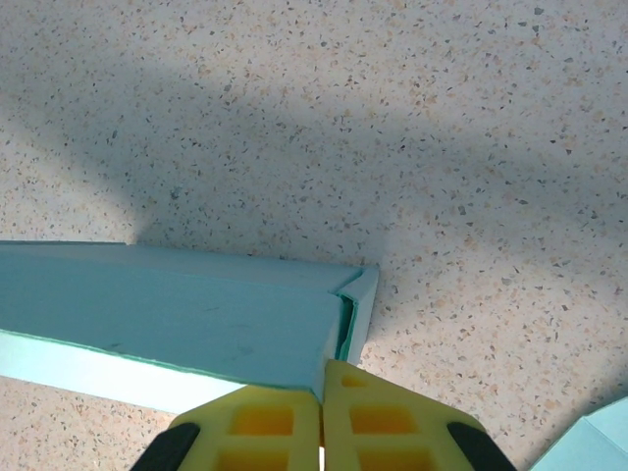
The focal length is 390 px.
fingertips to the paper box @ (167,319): 4 cm
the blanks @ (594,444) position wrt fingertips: 12 cm right; 8 cm down; 4 cm forward
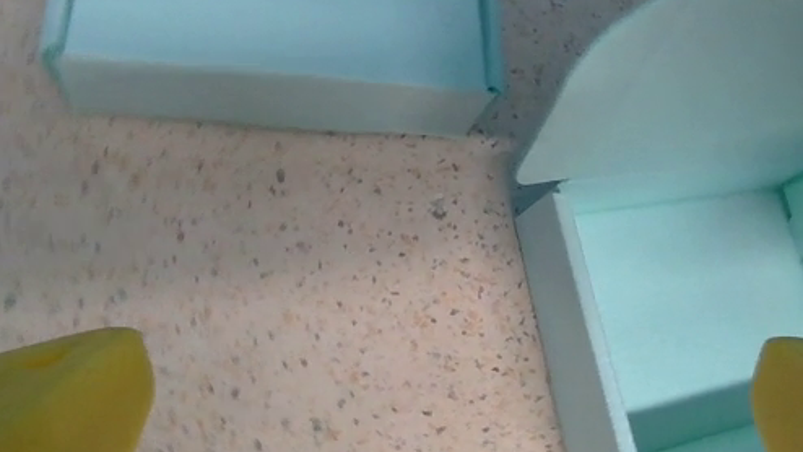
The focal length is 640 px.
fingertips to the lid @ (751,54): 15 cm
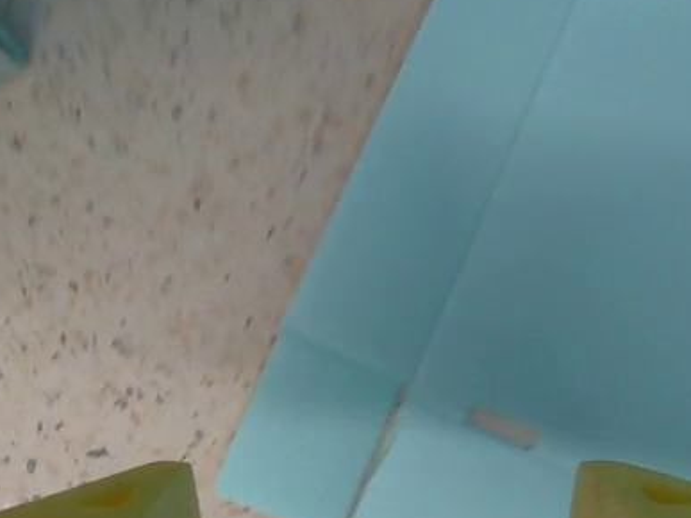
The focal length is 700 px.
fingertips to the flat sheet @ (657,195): 14 cm
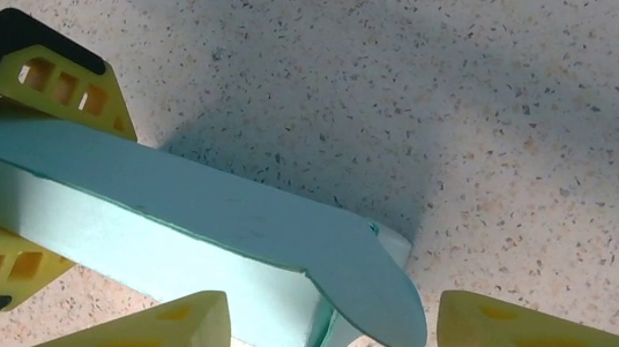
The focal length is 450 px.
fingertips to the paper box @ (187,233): 5 cm
